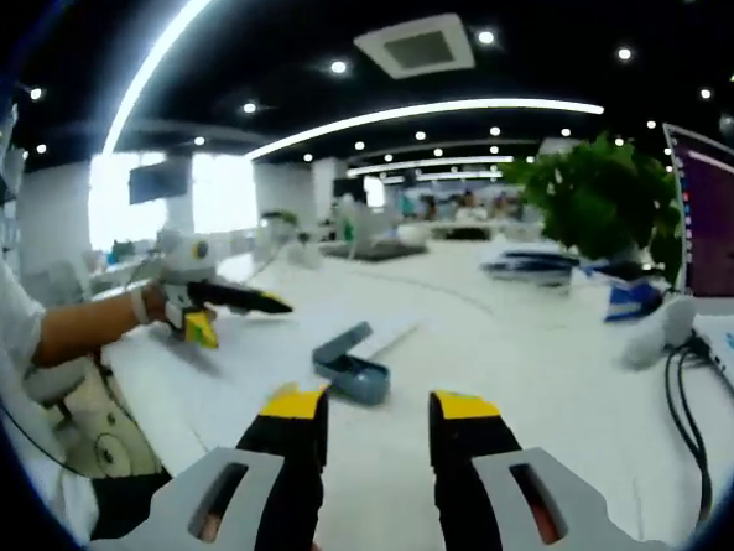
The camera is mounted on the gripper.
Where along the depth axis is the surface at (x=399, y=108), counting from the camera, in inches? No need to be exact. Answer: Roughly 142 inches from the viewpoint.
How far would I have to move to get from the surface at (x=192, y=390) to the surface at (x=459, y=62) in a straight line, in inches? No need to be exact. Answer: I get 127 inches.
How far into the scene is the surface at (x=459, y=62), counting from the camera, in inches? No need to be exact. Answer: Looks like 79 inches.
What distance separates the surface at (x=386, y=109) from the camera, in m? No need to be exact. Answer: Maybe 3.71 meters.
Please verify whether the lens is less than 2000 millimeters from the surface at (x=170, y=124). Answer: no
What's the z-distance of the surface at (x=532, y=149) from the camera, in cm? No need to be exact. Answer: 463 centimeters, roughly.
